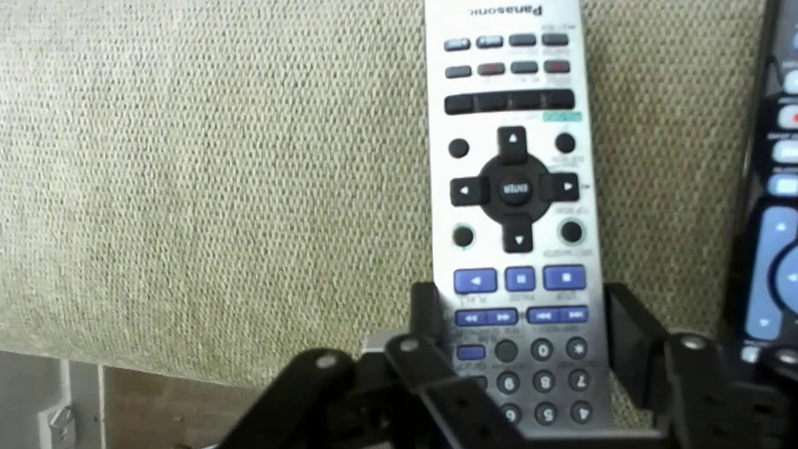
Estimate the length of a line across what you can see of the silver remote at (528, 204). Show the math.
Actual size ≈ 5.1 cm
Edge pixels: (432, 212), (595, 199)
Size in pixels = sqrt((595 - 432)^2 + (212 - 199)^2) = 164 px
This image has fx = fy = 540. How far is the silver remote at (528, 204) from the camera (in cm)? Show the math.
Distance = focal length * actual size / size in pixels = 540 * 5.1 / 164 = 16.8 cm
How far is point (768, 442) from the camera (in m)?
0.115
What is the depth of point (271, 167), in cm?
21.9
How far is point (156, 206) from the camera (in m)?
0.234
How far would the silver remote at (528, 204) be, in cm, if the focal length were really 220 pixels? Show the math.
Distance = focal length * actual size / size in pixels = 220 * 5.1 / 164 = 6.8 cm
